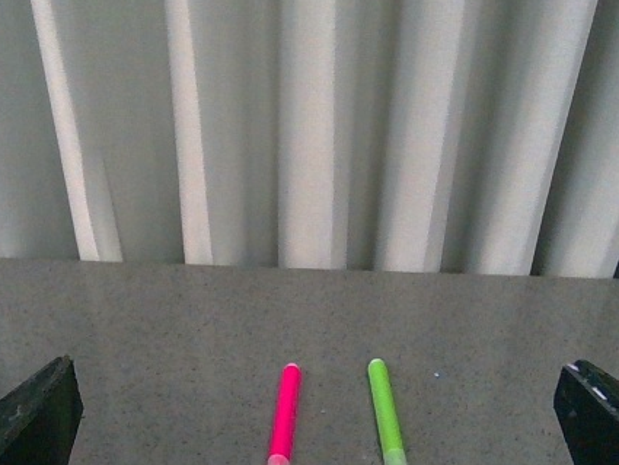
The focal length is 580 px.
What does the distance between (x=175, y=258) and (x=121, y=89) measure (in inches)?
8.30

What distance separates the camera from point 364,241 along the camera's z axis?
2.227 feet

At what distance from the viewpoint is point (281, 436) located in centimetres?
41.6

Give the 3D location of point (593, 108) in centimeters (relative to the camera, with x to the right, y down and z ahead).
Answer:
(27.3, -11.9, 58.4)

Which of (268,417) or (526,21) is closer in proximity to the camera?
(268,417)

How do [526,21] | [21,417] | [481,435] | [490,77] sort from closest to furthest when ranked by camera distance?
[21,417], [481,435], [526,21], [490,77]

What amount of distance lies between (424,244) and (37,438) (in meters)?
0.59

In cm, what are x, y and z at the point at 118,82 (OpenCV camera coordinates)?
(-19.5, -15.4, 58.2)

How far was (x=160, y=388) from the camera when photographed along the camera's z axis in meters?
0.47

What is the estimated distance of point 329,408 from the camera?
461mm

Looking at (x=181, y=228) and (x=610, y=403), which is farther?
(x=181, y=228)

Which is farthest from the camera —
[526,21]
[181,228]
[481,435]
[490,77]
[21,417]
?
[181,228]

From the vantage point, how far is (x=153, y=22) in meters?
0.56

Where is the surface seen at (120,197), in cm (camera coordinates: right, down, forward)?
(-21.3, -3.9, 64.0)

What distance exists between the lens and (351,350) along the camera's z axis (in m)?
0.53

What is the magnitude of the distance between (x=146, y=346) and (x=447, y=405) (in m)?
0.27

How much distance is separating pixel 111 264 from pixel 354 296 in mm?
277

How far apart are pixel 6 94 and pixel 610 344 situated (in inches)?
25.41

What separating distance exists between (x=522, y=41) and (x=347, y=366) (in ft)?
1.12

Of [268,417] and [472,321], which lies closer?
[268,417]

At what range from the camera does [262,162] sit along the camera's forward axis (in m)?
0.63

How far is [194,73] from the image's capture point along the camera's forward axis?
53.5 cm

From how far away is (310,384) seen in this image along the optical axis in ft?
1.59
